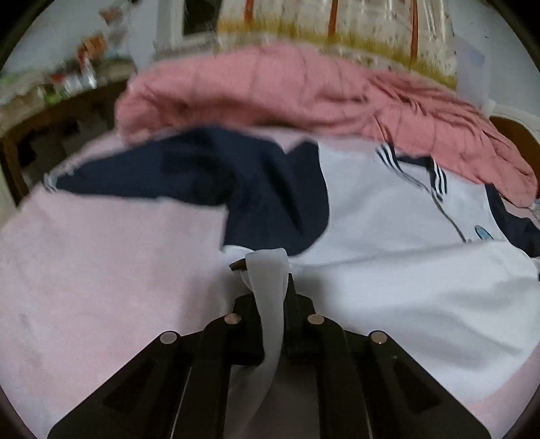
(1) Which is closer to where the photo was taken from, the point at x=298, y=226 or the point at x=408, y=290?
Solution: point at x=408, y=290
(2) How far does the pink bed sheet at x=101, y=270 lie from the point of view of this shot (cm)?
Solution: 13.5
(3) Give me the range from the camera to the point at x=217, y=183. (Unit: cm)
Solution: 21.5
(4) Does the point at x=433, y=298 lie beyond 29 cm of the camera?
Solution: no
